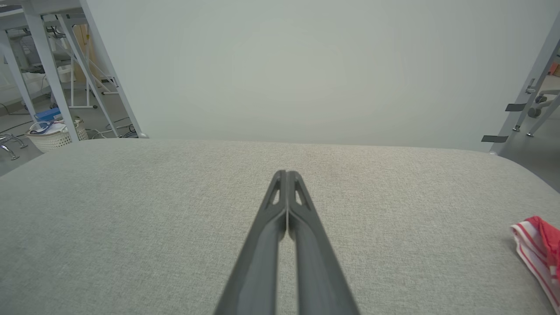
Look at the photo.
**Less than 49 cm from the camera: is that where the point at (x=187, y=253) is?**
yes

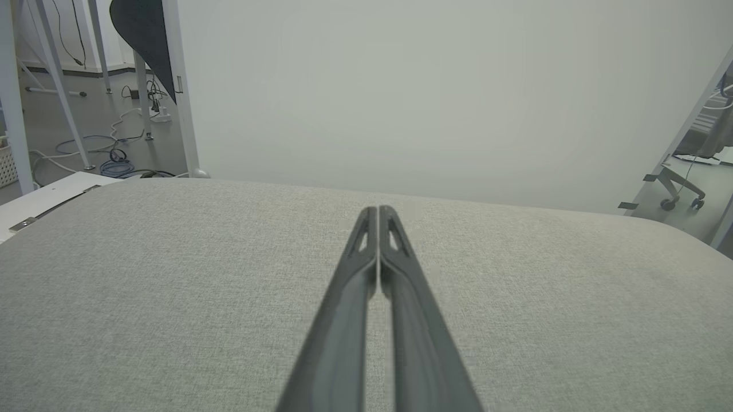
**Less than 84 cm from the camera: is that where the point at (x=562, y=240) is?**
yes

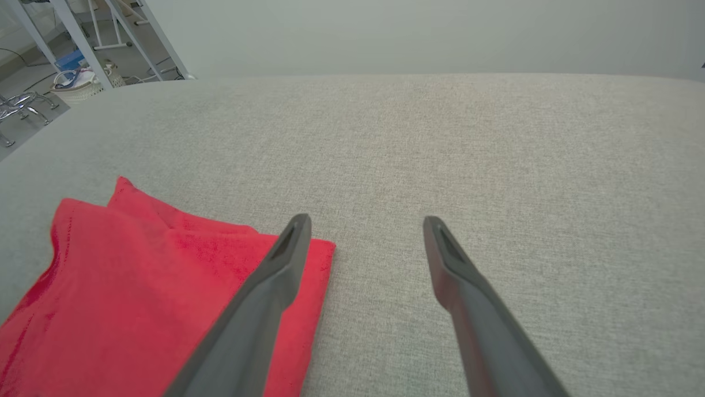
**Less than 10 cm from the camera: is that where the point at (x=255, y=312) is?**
yes

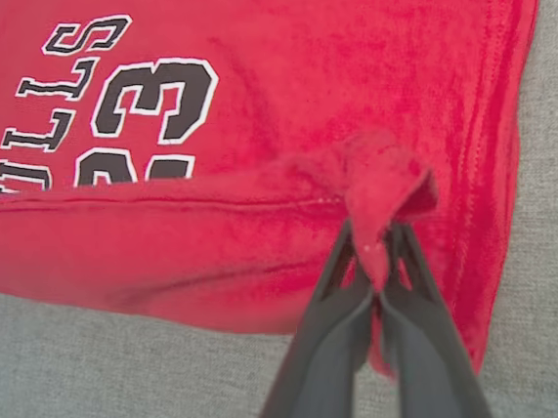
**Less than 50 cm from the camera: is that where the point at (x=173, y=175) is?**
yes

